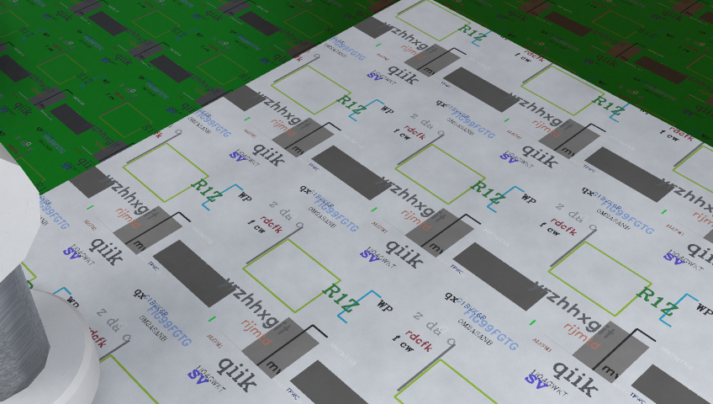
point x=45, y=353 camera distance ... 26.3 in.
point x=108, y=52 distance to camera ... 83.1 in.
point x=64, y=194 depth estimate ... 33.1 in.
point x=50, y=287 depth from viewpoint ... 30.1 in.
